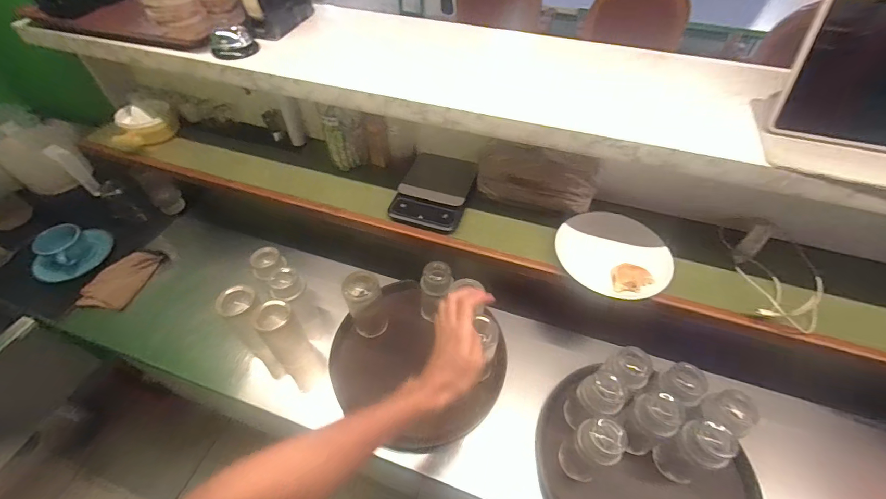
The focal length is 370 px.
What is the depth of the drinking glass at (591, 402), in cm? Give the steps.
Endpoints: (564, 419), (621, 383)
True size: about 11.4 cm
Apparent size = sqrt((621 - 564)^2 + (419 - 383)^2) = 67 px
Distance from the camera = focal length * true size / apparent size = 370 * 11.4 / 67 = 63.0 cm
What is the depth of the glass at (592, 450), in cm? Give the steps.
Endpoints: (561, 468), (622, 428)
True size: about 11.5 cm
Apparent size = sqrt((622 - 561)^2 + (468 - 428)^2) = 73 px
Distance from the camera = focal length * true size / apparent size = 370 * 11.5 / 73 = 58.3 cm
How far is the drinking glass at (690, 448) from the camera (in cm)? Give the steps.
Endpoints: (665, 477), (725, 428)
True size: about 12.3 cm
Apparent size = sqrt((725 - 665)^2 + (477 - 428)^2) = 77 px
Distance from the camera = focal length * true size / apparent size = 370 * 12.3 / 77 = 59.1 cm
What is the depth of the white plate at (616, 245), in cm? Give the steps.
Endpoints: (557, 229), (672, 278)
True size: about 23.1 cm
Apparent size = sqrt((672 - 557)^2 + (278 - 229)^2) = 125 px
Distance from the camera = focal length * true size / apparent size = 370 * 23.1 / 125 = 68.4 cm
